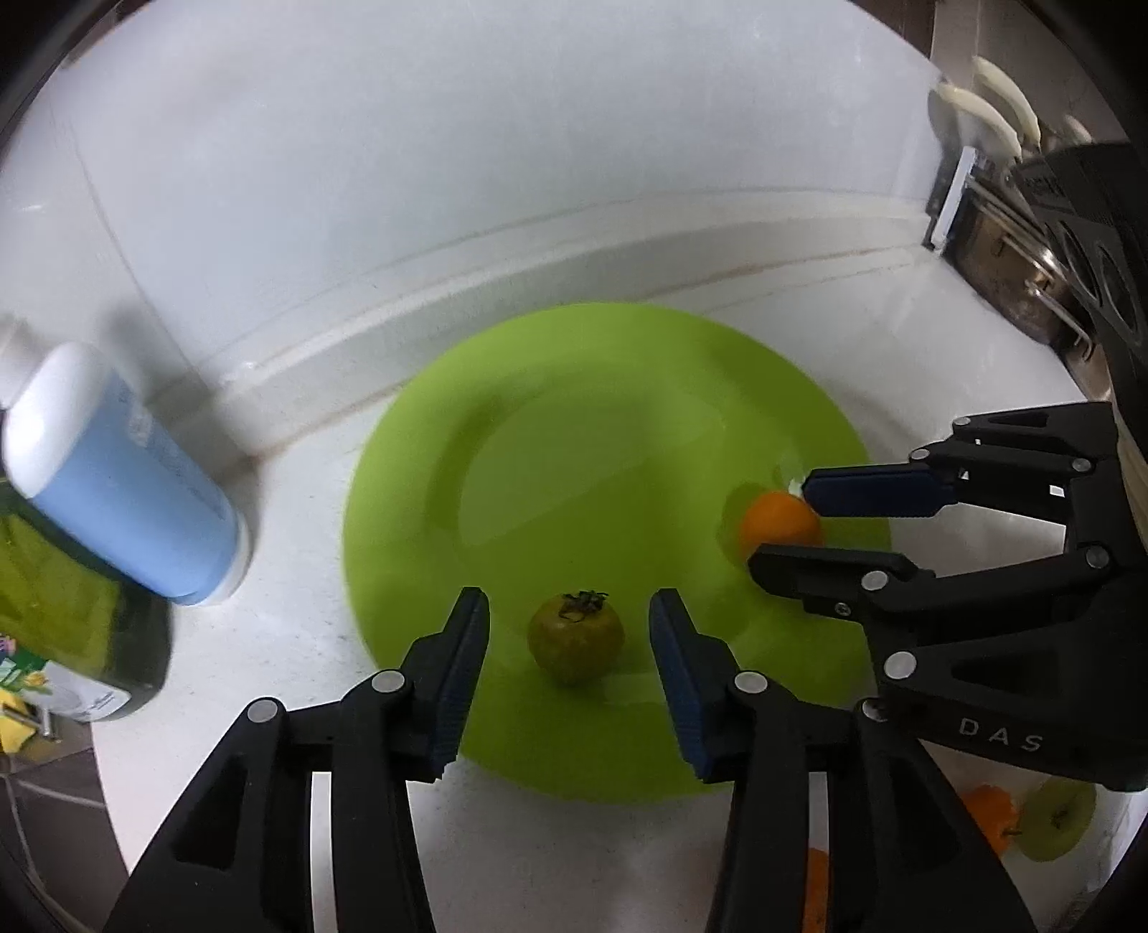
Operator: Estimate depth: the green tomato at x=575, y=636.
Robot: 12.1 cm
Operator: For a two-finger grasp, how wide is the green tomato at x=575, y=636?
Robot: 2.8 cm
